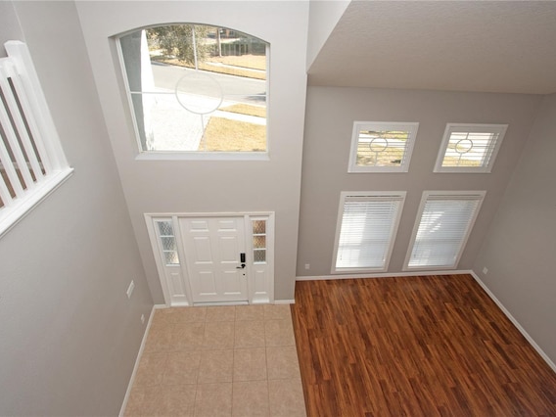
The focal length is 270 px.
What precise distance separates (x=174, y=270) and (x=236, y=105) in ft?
9.35

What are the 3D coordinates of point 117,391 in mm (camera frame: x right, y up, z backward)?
(-1966, -2244, -3384)

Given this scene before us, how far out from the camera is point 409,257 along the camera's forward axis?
5480mm

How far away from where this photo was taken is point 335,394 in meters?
3.71

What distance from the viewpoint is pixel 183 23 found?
3.05 m

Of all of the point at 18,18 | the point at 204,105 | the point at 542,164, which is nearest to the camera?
the point at 18,18

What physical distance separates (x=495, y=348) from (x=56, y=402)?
5.73m

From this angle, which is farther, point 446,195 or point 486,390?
point 446,195

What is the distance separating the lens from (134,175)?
372 cm

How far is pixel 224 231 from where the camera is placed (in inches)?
170

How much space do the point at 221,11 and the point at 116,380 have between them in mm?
4487

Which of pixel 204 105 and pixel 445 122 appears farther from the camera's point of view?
pixel 445 122

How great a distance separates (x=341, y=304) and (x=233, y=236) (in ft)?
7.86

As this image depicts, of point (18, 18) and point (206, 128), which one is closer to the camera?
point (18, 18)

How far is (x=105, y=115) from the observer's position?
335 cm

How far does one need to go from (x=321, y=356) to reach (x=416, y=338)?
1.64 meters

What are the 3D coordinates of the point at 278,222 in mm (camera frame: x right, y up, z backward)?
(9, -221, -4273)

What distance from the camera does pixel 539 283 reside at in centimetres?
431

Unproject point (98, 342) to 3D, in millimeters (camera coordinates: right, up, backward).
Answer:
(-1964, -1462, -3013)

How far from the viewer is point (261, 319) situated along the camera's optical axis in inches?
186

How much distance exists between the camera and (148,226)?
409 cm

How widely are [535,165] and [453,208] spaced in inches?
51.6

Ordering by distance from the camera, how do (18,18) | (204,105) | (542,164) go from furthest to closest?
(542,164), (204,105), (18,18)
